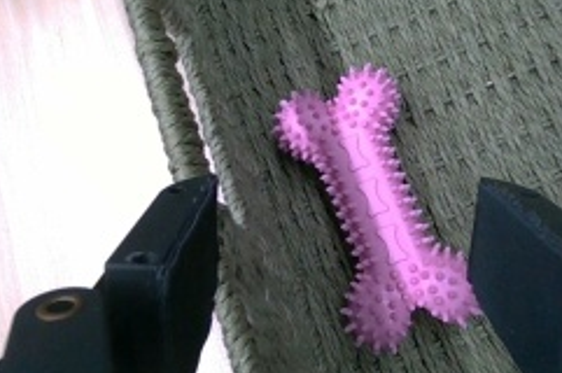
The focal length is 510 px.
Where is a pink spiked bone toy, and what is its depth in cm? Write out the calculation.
Pixel: (332, 134)
Edges: (335, 99), (411, 311)
Size in pixels = √((411 − 335)² + (311 − 99)²) = 225 px
Actual size ≈ 9.4 cm
Distance = focal length × actual size ÷ size in pixels = 510 × 9.4 ÷ 225 = 21.3 cm
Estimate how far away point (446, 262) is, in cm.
19.7
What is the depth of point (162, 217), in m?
0.083
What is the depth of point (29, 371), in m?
0.055
